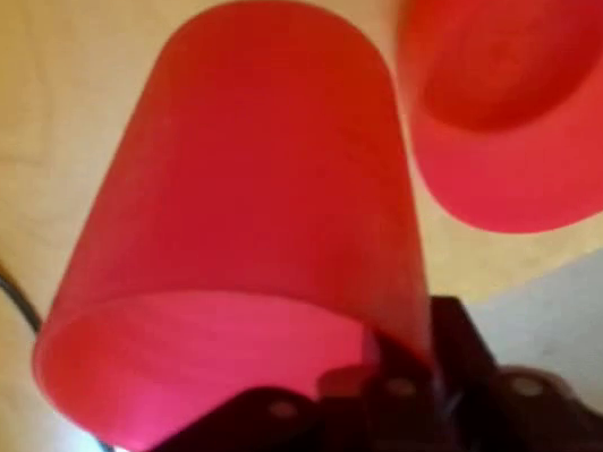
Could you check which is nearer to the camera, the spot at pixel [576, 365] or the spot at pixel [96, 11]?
the spot at pixel [96, 11]
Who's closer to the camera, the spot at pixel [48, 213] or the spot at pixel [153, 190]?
the spot at pixel [153, 190]
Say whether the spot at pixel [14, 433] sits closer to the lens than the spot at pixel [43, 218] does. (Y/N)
N
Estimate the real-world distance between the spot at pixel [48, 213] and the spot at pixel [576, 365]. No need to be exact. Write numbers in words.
one hundred seventy-eight centimetres
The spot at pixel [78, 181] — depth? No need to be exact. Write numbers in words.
thirty-one centimetres
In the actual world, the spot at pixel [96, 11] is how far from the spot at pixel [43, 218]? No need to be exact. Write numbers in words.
nine centimetres
